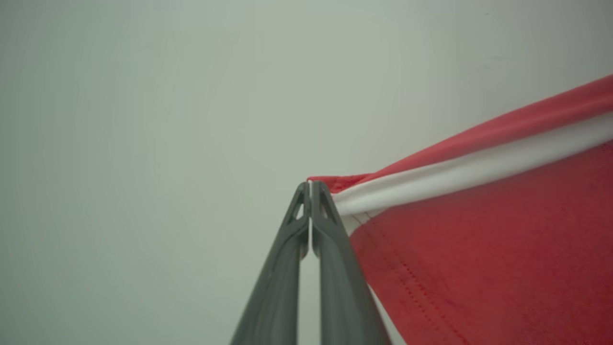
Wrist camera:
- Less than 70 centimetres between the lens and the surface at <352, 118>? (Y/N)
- Y
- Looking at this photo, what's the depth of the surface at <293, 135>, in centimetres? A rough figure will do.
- 48 centimetres
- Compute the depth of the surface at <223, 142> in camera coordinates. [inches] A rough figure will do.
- 18 inches
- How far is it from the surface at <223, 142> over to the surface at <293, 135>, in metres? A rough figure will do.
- 0.14 metres
